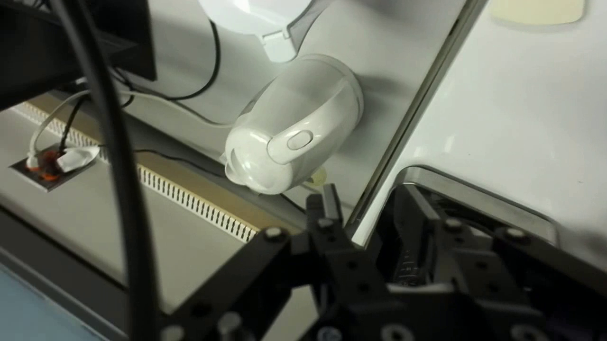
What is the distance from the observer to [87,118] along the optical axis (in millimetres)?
818

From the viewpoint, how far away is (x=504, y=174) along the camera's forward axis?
48.0 centimetres

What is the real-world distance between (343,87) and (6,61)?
543 mm

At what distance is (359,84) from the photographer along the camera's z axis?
645 millimetres

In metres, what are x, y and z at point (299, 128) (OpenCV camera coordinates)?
(-0.007, -0.055, 0.435)

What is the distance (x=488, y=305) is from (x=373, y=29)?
57.3 cm

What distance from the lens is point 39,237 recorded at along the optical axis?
0.672m

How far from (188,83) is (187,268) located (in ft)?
1.366

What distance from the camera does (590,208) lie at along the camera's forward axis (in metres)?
0.460

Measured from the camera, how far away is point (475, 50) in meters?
0.416

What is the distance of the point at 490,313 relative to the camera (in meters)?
0.078

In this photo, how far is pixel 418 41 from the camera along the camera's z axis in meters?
0.563

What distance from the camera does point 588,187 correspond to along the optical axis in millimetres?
446

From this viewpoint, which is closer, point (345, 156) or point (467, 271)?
point (467, 271)

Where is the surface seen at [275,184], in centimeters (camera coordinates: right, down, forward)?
(-4.2, 1.8, 48.7)

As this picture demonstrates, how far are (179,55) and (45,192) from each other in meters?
0.417

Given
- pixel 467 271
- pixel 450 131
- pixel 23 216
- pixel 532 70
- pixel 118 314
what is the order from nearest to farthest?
pixel 467 271 → pixel 532 70 → pixel 450 131 → pixel 118 314 → pixel 23 216

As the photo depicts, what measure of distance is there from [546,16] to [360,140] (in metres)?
0.382

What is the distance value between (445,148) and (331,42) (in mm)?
282

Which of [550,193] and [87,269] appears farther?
[87,269]

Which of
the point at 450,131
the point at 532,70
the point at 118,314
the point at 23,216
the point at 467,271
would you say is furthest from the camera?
the point at 23,216

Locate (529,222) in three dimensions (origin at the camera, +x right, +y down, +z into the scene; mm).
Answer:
(294, 67, 458)

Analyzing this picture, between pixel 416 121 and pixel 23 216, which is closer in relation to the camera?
pixel 416 121
